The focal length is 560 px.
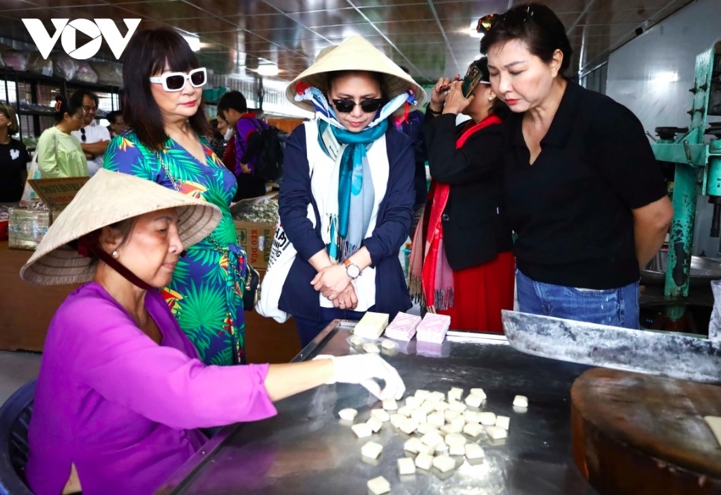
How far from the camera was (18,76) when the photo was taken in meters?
6.94

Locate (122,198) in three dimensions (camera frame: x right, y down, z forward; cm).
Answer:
(-49, -10, 114)

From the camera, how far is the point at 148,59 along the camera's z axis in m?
1.71

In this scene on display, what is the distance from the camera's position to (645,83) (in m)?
7.65

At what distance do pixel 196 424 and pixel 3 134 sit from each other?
4.91m

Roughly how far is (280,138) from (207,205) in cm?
357

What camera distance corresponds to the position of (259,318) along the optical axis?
3137 millimetres

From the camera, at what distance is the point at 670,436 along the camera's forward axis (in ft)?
2.86

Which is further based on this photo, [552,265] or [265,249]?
[265,249]

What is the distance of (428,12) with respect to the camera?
6.27 m

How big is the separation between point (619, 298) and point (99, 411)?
1344 millimetres

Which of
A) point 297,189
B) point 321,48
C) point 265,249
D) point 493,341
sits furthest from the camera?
point 321,48

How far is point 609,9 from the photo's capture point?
6109 mm

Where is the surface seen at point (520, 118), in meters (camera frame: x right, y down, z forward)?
(0.49, -0.39, 1.70)

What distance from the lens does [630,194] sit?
1447 mm

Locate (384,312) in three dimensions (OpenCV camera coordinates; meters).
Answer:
(0.08, 0.22, 1.85)

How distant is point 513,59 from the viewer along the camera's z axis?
1.47 metres

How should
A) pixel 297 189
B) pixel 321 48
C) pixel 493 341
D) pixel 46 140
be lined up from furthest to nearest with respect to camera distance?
1. pixel 321 48
2. pixel 46 140
3. pixel 297 189
4. pixel 493 341

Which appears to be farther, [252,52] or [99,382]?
[252,52]

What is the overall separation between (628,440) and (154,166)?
1.41 m

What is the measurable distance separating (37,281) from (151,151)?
54 cm

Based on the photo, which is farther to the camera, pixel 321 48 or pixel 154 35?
pixel 321 48

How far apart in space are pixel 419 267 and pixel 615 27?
638cm
